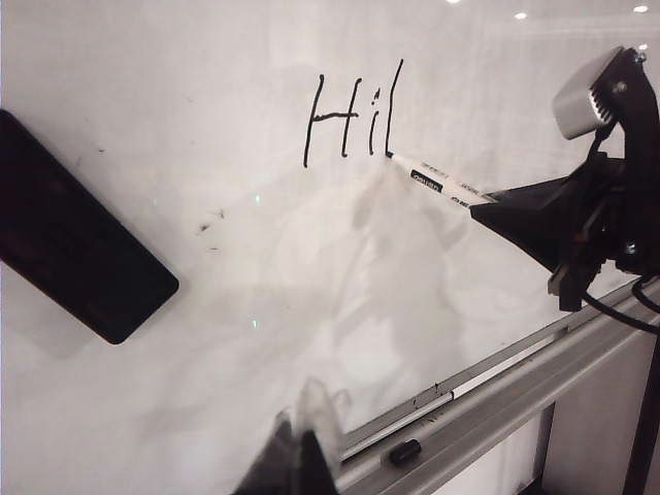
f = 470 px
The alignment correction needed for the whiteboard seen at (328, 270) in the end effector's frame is 0.1 cm to the left and 11.7 cm down.
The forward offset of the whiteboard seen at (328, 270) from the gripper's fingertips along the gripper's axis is 25.3 cm.
